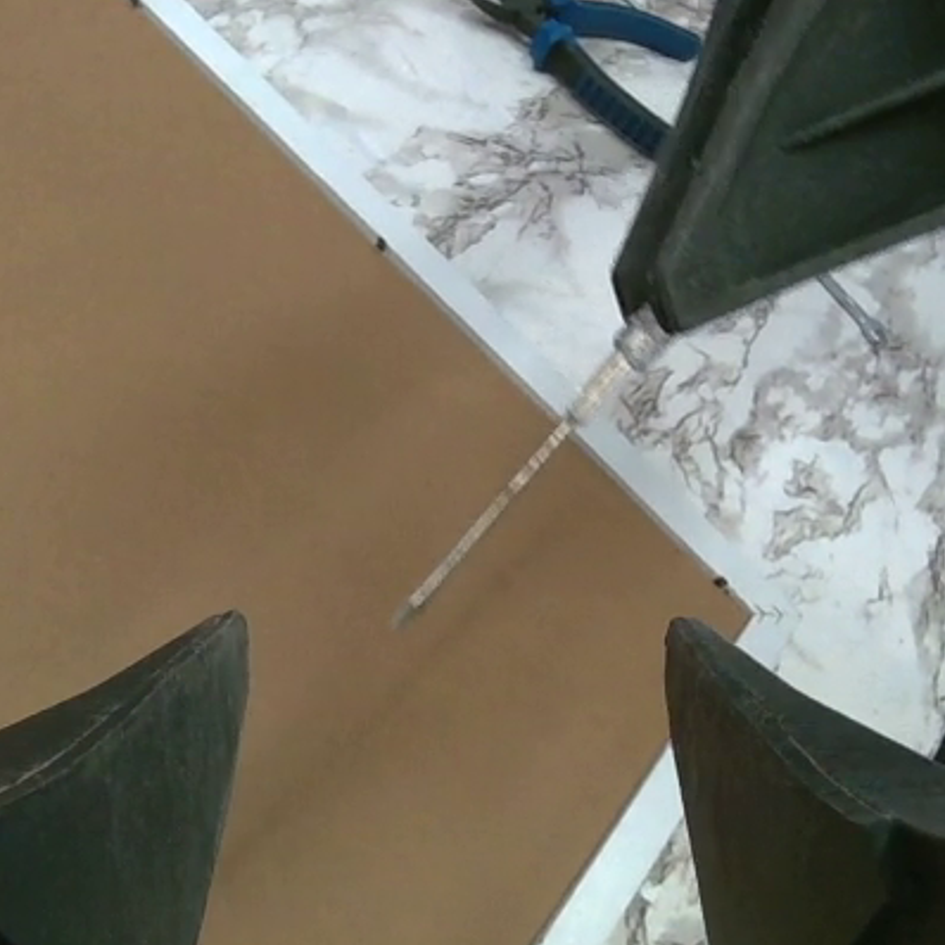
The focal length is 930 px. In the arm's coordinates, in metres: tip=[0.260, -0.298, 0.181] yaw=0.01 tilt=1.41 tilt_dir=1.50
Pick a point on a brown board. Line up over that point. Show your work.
Brown board: at (79, 385)
Where the gripper would land: (269, 819)
Error right in the picture ≈ -0.077 m
Error up in the picture ≈ 0.128 m
Picture right, in the arm's axes = (cos(yaw), sin(yaw)) = (cos(0.01), sin(0.01)) = (1.000, 0.010)
Picture up, in the arm's axes = (-sin(yaw), cos(yaw)) = (-0.010, 1.000)
Move = error right * picture right + error up * picture up = -0.077 * (1.000, 0.010) + 0.128 * (-0.010, 1.000) = (-0.078, 0.127) m
Target = tip + move = (0.260, -0.298) + (-0.078, 0.127) = (0.182, -0.171) m
Distance to move = sqrt((-0.078)^2 + 0.127^2) = 0.149 m
Lined up to begin with (within 0.02 m)? 0.149 >= 0.02, so no
